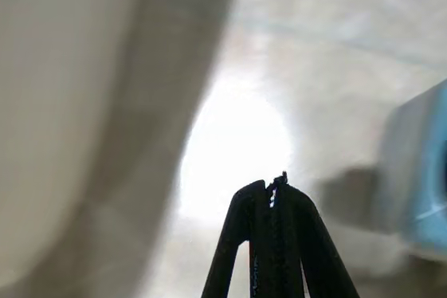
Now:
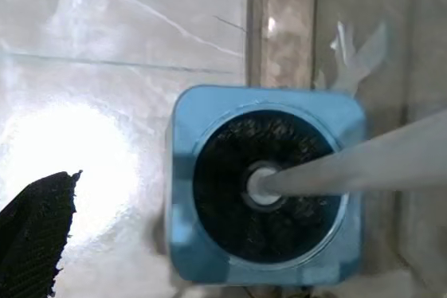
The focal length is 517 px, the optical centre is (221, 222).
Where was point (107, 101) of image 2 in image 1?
[337, 77]
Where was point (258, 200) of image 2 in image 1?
out of view
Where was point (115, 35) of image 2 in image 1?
[360, 19]
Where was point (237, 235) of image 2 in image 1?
out of view
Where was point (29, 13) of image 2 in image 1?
out of view
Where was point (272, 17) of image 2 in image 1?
out of view
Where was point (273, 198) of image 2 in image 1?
out of view
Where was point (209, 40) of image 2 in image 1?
out of view
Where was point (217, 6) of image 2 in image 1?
out of view
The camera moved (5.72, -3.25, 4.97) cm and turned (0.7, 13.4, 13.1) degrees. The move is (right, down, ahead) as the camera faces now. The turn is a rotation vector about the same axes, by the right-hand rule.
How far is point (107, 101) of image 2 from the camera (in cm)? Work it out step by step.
Match in image 1: (337, 77)
Lens distortion: small
Without the rotation = (337, 77) rotated by (-0.7, -13.4, -13.1) degrees = (181, 78)
Disparity in x = 181 - 107 = 74 px
Pixels from centre = 181 - 221 = -40 px
Depth = (focal length × move right - pixels from centre × move ahead) / disparity = (517 × 5.72 - (-40) × 4.97) / 74 = (2957.24 - (-198.8)) / 74 = 3156.04 / 74 = 42.6 cm
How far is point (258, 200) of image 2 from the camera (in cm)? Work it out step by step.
Match in image 1: out of view, so can't triangulate
Depth by eye ≈ 26.7 cm
